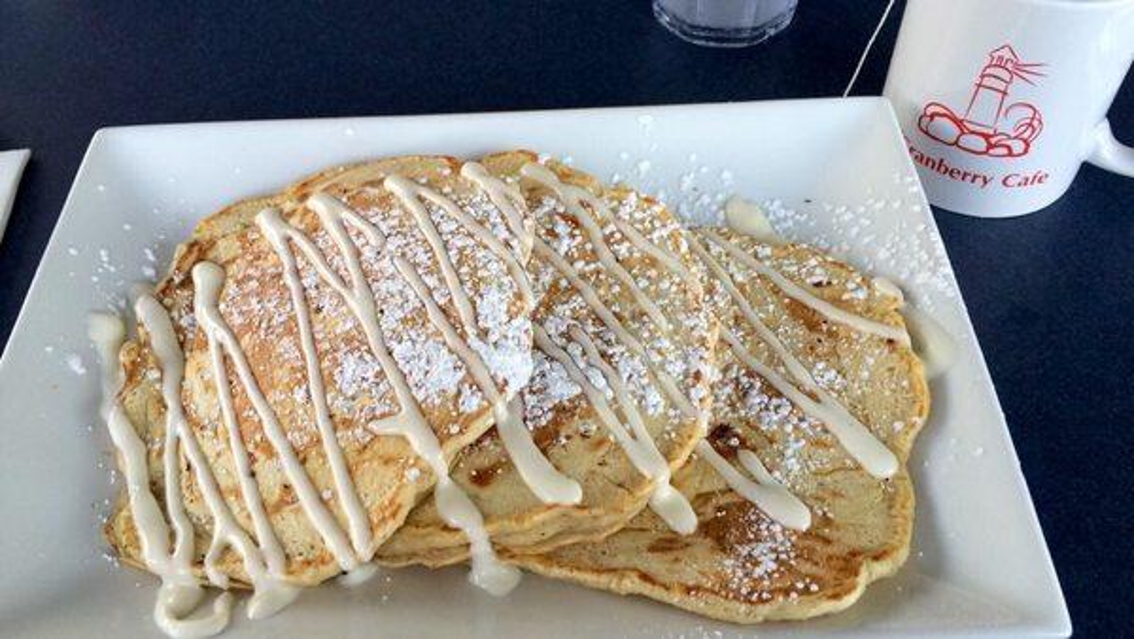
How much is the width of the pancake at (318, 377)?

Approximately 15.6 centimeters

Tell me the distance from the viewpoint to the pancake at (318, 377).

Approximately 44.9 centimeters

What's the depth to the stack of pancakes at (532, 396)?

Approximately 45.0 centimeters

